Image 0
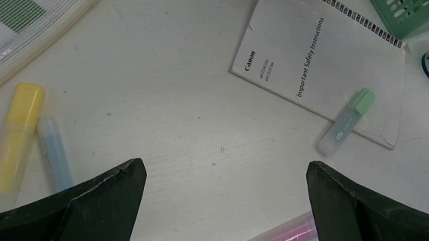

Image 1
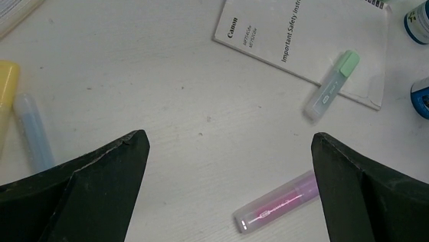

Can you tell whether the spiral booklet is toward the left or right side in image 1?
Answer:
right
